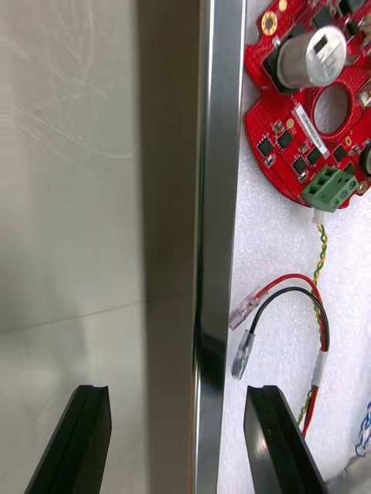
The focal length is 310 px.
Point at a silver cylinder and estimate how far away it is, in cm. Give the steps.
Location: (332, 55)
Endpoints: (278, 59), (345, 54)
Size in pixels = √((345 − 278)² + (59 − 54)²) = 67 px
Actual size ≈ 2.3 cm
Distance from the camera = focal length × actual size ÷ size in pixels = 310 × 2.3 ÷ 67 = 10.6 cm
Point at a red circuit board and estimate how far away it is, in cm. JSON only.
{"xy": [355, 131], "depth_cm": 14.3}
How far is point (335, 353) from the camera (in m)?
0.205
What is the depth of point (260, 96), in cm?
12.0
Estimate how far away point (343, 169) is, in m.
0.146
